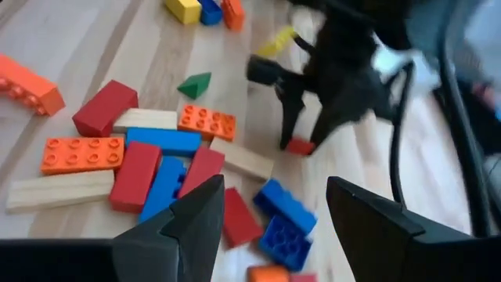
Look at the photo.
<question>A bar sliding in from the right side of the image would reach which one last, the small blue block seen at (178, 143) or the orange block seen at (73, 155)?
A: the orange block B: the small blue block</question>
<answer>A: the orange block</answer>
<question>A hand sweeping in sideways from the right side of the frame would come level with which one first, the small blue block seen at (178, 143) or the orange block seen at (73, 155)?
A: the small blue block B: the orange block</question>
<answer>A: the small blue block</answer>
